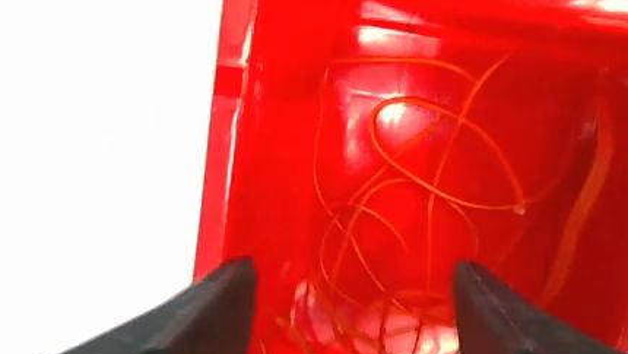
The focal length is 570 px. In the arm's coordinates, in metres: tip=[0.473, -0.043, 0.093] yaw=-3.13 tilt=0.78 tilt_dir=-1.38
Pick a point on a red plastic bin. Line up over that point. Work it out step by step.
Red plastic bin: at (418, 114)
Going straight down, the gripper lands at: (393, 225)
Gap right in the image ≈ 0.009 m
Gap up in the image ≈ 0.042 m
Image right, in the arm's axes = (cos(yaw), sin(yaw)) = (cos(-3.13), sin(-3.13)) = (-1.000, -0.012)
Image up, in the arm's axes = (-sin(yaw), cos(yaw)) = (0.012, -1.000)
Move = gap right × image right + gap up × image up = 0.009 × (-1.000, -0.012) + 0.042 × (0.012, -1.000) = (-0.008, -0.042) m
Target = tip + move = (0.473, -0.043) + (-0.008, -0.042) = (0.465, -0.085) m
Length of the move = √((-0.008)² + (-0.042)²) = 0.043 m
Lined up before the move (within 0.02 m)? 0.043 ≥ 0.02, so no
